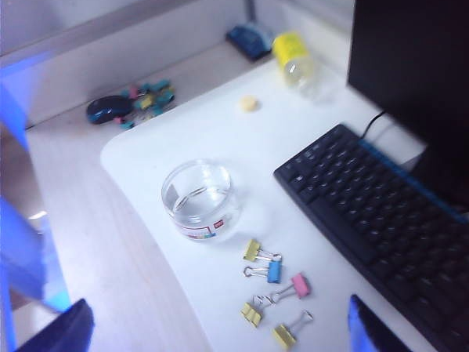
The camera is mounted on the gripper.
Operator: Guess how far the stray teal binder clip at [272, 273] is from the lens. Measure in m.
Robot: ~0.456 m
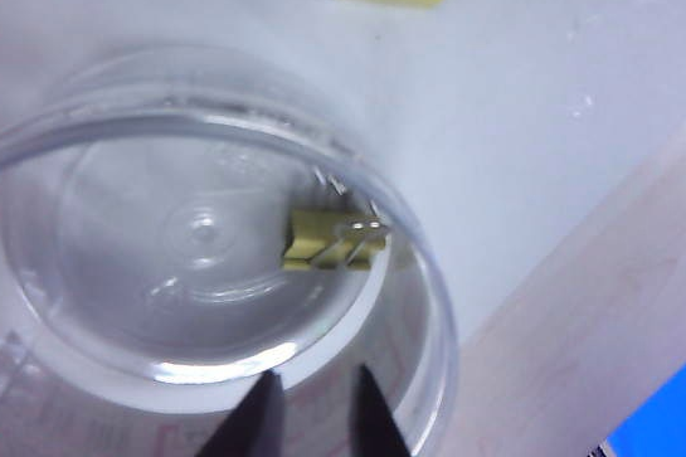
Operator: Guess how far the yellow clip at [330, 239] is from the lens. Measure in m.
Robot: ~0.152 m
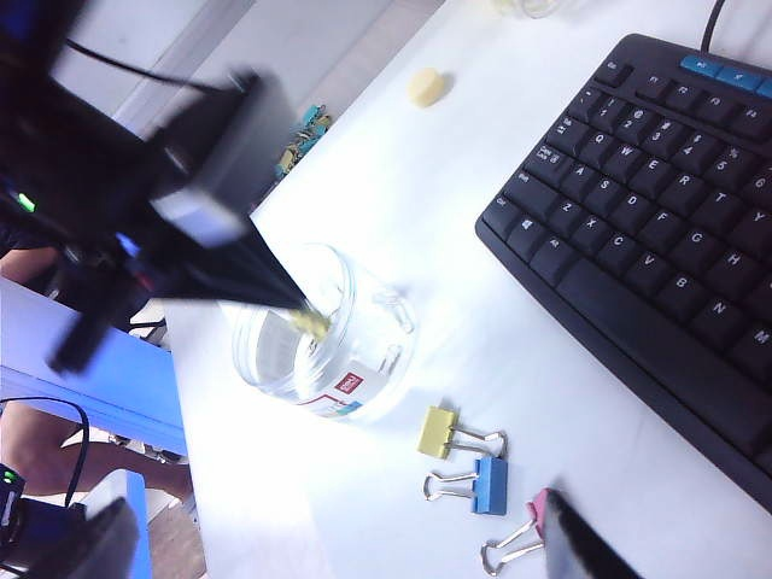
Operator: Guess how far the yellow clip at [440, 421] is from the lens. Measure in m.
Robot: ~0.304 m
